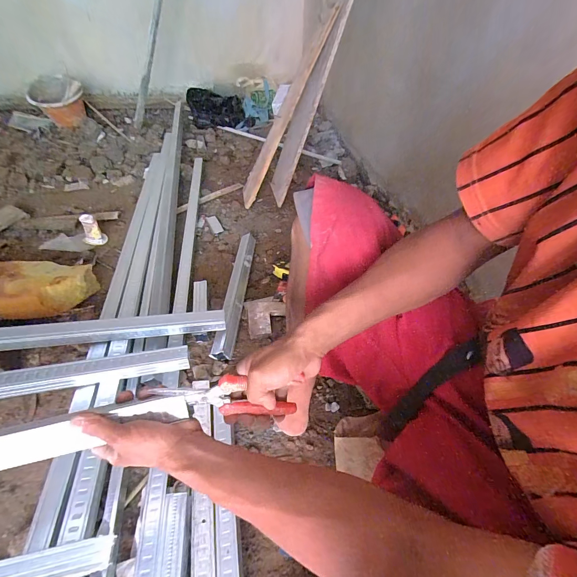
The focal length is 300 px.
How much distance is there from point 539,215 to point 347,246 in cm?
21.1

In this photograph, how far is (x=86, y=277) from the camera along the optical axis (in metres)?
0.809

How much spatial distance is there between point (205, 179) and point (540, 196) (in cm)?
122.1

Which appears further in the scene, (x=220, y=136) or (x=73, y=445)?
(x=220, y=136)

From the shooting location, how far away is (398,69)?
91.2 cm

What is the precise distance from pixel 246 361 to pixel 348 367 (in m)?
0.211

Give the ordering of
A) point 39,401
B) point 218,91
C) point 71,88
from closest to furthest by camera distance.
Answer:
point 39,401 → point 71,88 → point 218,91

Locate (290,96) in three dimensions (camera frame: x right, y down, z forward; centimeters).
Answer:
(0.8, -61.6, 96.6)

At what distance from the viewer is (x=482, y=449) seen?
0.880 ft

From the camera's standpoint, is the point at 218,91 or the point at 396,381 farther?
the point at 218,91

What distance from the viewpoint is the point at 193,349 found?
28.62 inches

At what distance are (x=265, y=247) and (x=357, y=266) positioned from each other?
637 millimetres

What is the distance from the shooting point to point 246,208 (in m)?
1.140

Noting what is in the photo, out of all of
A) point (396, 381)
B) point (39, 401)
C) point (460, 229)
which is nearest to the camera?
point (460, 229)

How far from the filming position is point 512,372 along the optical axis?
0.238 meters

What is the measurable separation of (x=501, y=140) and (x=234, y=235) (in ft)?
2.840

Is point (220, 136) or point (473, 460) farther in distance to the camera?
point (220, 136)

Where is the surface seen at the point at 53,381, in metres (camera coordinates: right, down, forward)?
(-0.433, 0.171, 0.554)

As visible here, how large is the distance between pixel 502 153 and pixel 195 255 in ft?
2.765

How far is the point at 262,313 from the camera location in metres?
0.753

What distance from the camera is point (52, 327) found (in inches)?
24.23

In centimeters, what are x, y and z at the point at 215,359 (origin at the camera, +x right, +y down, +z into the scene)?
(-16.8, 16.3, 69.4)

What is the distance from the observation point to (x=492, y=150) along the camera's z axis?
0.264m
